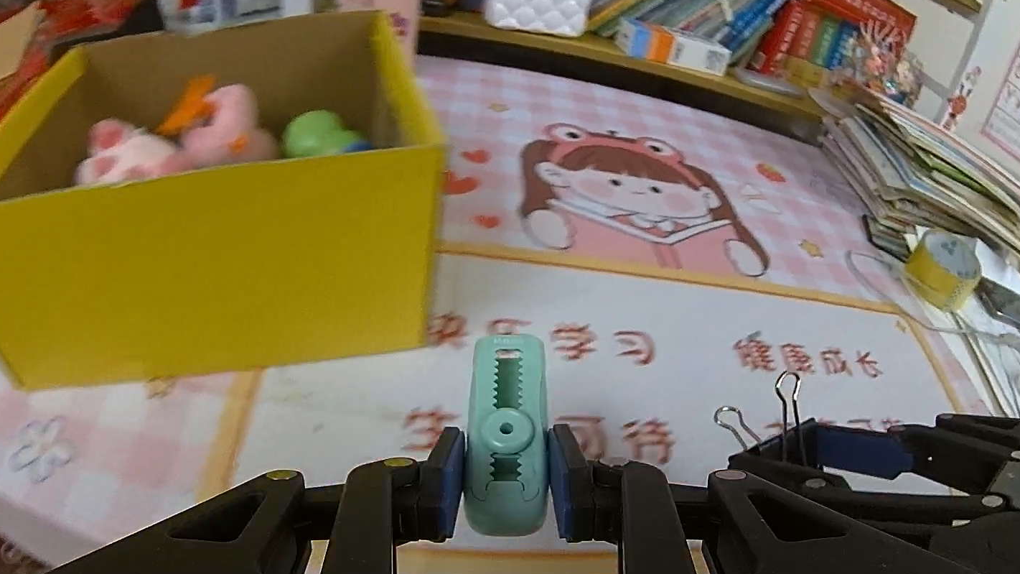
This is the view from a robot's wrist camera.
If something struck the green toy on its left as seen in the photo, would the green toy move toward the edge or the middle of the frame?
the middle
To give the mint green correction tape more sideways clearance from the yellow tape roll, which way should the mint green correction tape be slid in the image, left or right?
left
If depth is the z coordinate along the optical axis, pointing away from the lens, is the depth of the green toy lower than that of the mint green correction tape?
no
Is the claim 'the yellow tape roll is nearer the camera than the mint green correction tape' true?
no
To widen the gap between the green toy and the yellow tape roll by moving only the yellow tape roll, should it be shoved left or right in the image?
right
